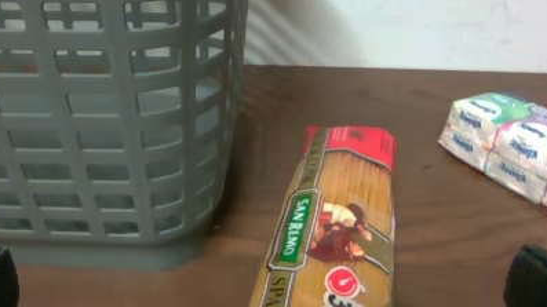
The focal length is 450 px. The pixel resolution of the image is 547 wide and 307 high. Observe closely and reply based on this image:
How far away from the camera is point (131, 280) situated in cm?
30.6

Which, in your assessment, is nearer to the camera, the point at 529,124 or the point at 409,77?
the point at 529,124

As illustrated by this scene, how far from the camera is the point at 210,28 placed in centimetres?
21.7

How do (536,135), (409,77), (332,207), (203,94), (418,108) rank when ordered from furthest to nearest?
(409,77), (418,108), (536,135), (332,207), (203,94)

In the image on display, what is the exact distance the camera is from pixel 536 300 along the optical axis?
3.15 inches

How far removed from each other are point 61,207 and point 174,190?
0.068 m

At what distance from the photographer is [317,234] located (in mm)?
297

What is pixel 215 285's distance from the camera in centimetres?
30.5

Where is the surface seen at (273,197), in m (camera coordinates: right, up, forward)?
(0.000, -0.037, 0.382)

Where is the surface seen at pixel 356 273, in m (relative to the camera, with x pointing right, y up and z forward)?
(0.050, -0.072, 0.275)

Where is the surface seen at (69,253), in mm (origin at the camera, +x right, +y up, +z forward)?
(-136, -67, 299)

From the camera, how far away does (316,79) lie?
22.76 inches

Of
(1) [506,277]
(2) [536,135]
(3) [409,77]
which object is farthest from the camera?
(3) [409,77]

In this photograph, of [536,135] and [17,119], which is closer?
[17,119]

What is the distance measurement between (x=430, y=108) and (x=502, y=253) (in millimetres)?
226

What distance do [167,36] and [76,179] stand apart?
0.104 m

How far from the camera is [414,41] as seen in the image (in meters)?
0.586

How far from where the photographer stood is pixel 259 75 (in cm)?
58.7

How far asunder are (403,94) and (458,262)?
0.269 metres

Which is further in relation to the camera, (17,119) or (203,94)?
(203,94)

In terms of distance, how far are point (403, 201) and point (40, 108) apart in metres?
0.283

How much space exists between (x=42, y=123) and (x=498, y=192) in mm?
359

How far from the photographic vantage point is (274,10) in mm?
567
